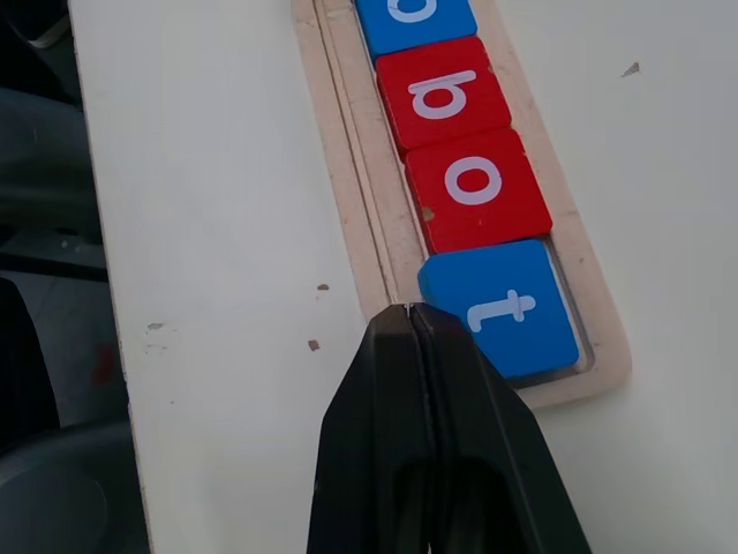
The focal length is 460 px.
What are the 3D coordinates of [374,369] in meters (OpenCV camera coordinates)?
(0.002, 0.014, 0.071)

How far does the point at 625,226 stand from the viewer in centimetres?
12.5

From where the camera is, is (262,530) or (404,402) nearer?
(404,402)

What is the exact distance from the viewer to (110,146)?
147mm

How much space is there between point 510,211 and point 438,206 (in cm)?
1.8

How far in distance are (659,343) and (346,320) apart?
81 millimetres

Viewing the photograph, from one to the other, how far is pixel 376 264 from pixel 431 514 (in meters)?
0.066

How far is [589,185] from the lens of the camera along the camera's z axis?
12.8cm

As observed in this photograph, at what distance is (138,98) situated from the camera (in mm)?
150

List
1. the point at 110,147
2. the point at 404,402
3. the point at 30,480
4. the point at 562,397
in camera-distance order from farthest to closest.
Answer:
1. the point at 30,480
2. the point at 110,147
3. the point at 562,397
4. the point at 404,402

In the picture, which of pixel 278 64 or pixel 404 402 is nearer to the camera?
pixel 404 402

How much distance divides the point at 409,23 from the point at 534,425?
111mm

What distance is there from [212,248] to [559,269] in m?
0.096

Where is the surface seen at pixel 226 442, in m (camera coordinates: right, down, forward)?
(-0.036, 0.044, 0.121)

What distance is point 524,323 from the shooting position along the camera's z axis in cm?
10.3

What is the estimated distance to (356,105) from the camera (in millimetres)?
128

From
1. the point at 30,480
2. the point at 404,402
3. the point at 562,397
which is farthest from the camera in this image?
the point at 30,480

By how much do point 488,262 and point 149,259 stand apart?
97mm

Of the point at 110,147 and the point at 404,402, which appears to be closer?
the point at 404,402

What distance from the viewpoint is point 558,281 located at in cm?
11.4

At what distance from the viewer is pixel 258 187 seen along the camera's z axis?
0.137 meters

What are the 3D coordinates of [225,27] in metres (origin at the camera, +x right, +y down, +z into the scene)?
(-0.047, -0.085, 0.153)

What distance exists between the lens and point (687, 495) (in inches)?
4.23
